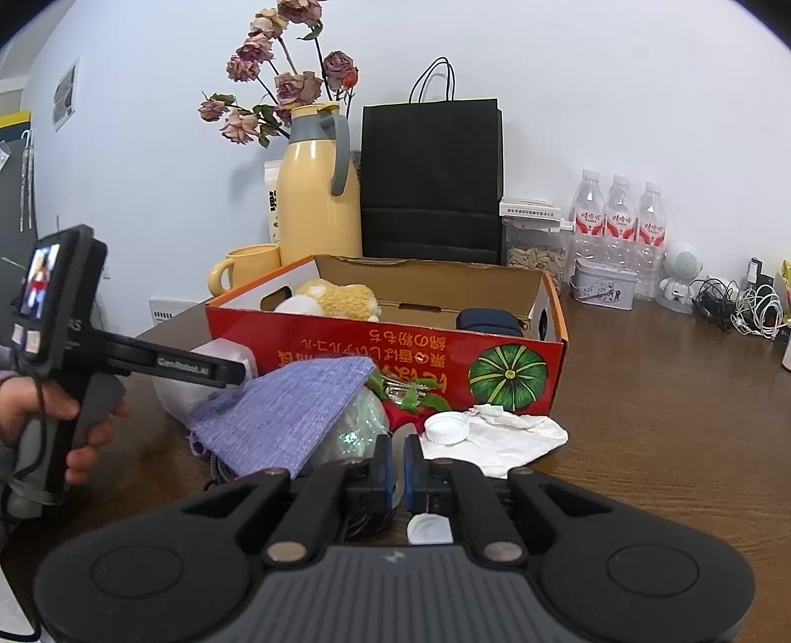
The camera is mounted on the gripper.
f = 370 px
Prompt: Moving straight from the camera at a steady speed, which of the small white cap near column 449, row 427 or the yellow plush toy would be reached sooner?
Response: the small white cap

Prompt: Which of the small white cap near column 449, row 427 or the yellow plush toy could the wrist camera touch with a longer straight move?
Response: the yellow plush toy

